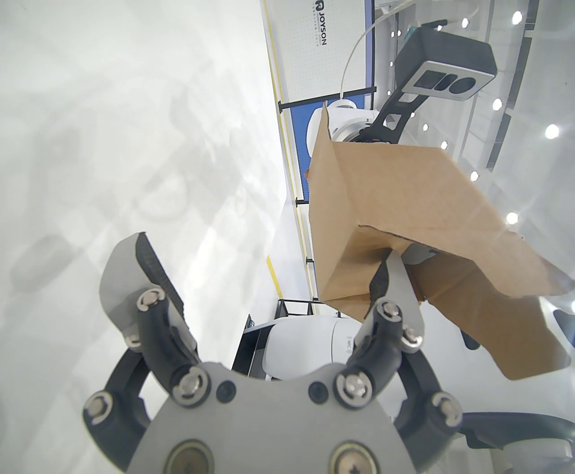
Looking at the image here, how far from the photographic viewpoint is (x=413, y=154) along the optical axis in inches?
5.37

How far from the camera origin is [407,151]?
5.47 inches

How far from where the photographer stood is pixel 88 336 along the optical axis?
0.143 metres

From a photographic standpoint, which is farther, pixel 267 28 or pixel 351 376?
pixel 267 28

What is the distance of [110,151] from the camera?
16.1 cm

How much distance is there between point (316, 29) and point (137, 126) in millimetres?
2978

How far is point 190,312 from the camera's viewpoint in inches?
10.11

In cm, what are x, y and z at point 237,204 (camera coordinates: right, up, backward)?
(-6.7, 6.6, -38.9)

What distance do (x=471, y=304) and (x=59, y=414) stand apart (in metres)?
0.266

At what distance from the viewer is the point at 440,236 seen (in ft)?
0.318

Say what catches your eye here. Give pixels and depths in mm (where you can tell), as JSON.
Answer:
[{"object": "carton", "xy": [395, 202], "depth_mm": 108}, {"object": "white casing", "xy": [350, 344]}]

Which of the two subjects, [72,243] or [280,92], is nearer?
[72,243]

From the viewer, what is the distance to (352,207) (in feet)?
0.352

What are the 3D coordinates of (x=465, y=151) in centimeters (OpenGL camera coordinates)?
(384.6, 180.0, -410.7)

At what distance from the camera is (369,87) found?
2371 millimetres

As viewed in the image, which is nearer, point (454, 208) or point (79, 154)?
point (454, 208)

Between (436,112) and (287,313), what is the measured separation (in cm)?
560.9

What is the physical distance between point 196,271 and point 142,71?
0.700 ft
